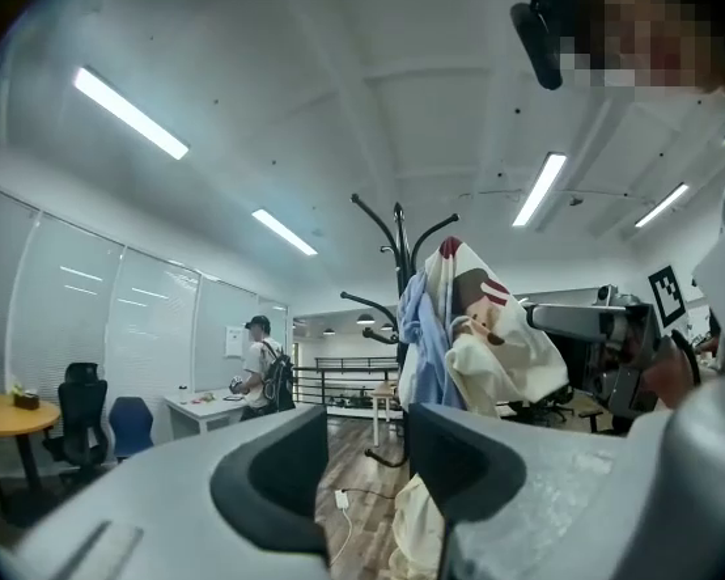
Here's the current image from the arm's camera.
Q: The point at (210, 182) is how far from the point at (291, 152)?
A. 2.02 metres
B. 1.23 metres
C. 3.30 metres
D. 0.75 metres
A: B. 1.23 metres
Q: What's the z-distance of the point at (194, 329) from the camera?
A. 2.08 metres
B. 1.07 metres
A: A. 2.08 metres
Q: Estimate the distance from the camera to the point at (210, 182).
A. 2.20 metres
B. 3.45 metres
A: A. 2.20 metres
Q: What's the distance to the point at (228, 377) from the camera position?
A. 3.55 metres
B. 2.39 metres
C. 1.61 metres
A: B. 2.39 metres
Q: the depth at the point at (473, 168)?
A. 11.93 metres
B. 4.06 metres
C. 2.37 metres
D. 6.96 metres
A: C. 2.37 metres
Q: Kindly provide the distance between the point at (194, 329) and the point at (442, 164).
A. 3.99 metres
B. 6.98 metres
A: A. 3.99 metres
